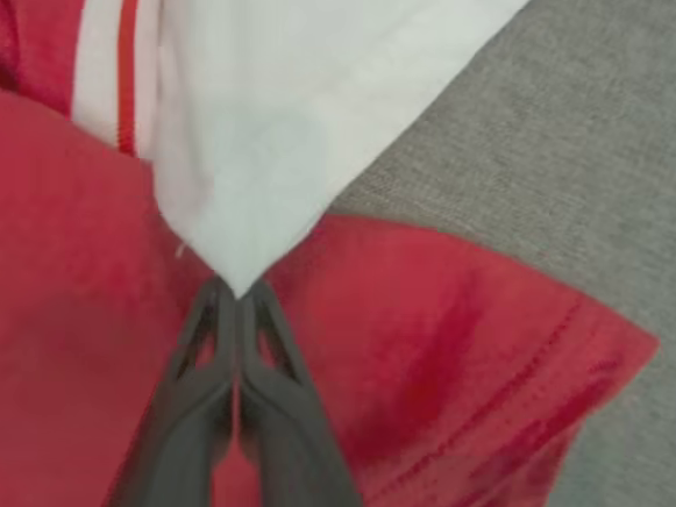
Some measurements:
How far back from the lens is point (449, 406)?
a. 0.30 m b. 0.13 m c. 0.20 m d. 0.45 m
b. 0.13 m
What's the 3D distance point (80, 59) to point (449, 406)?
a. 0.25 m b. 0.05 m c. 0.12 m d. 0.02 m
c. 0.12 m
Point (92, 145) is how far from point (617, 236)?
a. 0.71 m b. 0.40 m c. 0.22 m d. 0.13 m
d. 0.13 m
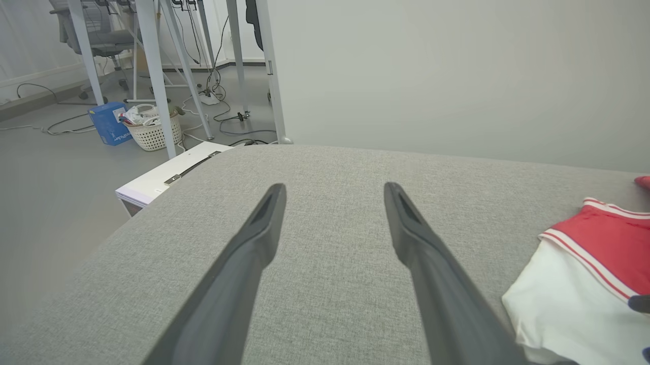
How far back from the lens is point (276, 223)?
a. 0.09 m b. 0.14 m
a. 0.09 m
What's the 3D distance the sleeve seen at (568, 298) to point (121, 80)?
a. 2.90 m b. 1.68 m
a. 2.90 m
Point (361, 71) is how far from the basket seen at (154, 130)?
a. 0.11 m b. 0.24 m c. 0.51 m d. 1.09 m
d. 1.09 m
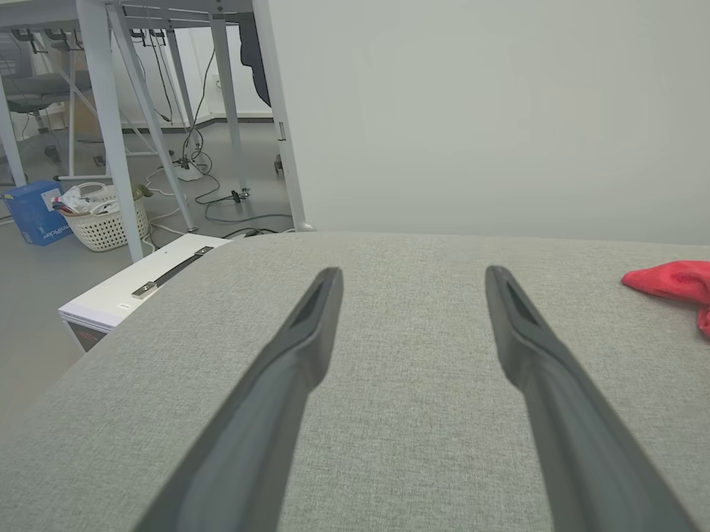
How far back from the lens is point (410, 433)?
a. 0.13 m b. 0.23 m
b. 0.23 m
What's the 3D distance the white basket seen at (106, 222) to the blue box seen at (35, 213)?
a. 0.07 m b. 0.14 m c. 0.64 m d. 0.30 m
d. 0.30 m
Point (388, 77) is how far from point (191, 360)?
a. 0.13 m b. 0.26 m c. 0.51 m
c. 0.51 m
